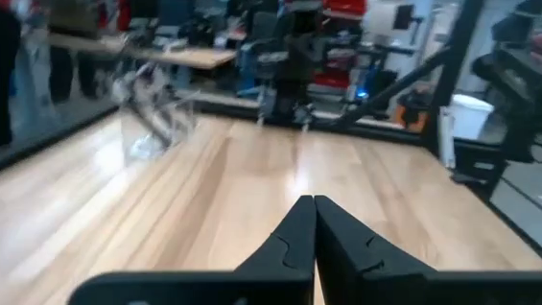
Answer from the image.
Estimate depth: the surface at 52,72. 107.3 in
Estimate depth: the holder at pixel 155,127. 21.3 in
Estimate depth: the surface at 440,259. 14.3 in
